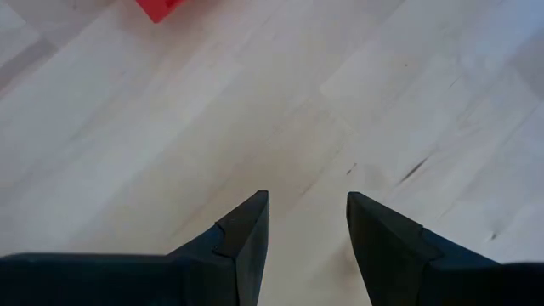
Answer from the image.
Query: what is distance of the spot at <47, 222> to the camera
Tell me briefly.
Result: From where the picture was taken, the spot at <47, 222> is about 0.176 meters away.
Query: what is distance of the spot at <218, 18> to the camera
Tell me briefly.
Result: From where the picture was taken, the spot at <218, 18> is about 0.194 meters away.
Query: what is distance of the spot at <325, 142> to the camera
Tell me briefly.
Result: From where the picture was taken, the spot at <325, 142> is about 0.202 meters away.
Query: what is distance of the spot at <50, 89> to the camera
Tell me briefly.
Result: From where the picture was taken, the spot at <50, 89> is about 0.178 meters away.
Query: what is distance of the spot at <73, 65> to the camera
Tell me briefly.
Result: From where the picture was taken, the spot at <73, 65> is about 0.181 meters away.
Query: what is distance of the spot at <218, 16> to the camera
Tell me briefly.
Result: From where the picture was taken, the spot at <218, 16> is about 0.194 meters away.
